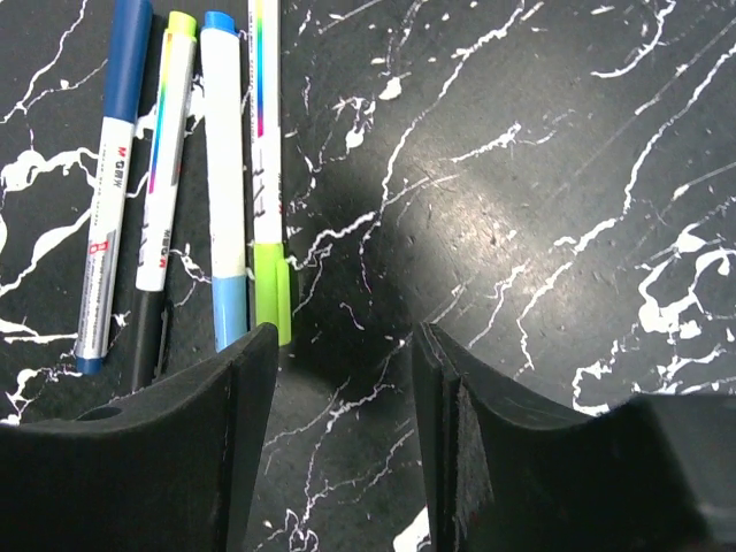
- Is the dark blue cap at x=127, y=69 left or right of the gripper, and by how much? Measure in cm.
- Something like 7.7cm left.
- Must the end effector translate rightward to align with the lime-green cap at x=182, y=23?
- No.
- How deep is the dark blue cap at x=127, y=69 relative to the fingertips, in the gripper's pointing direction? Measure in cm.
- Roughly 7.8cm ahead of the tips.
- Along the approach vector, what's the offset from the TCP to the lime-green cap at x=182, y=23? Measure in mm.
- Around 86mm forward.
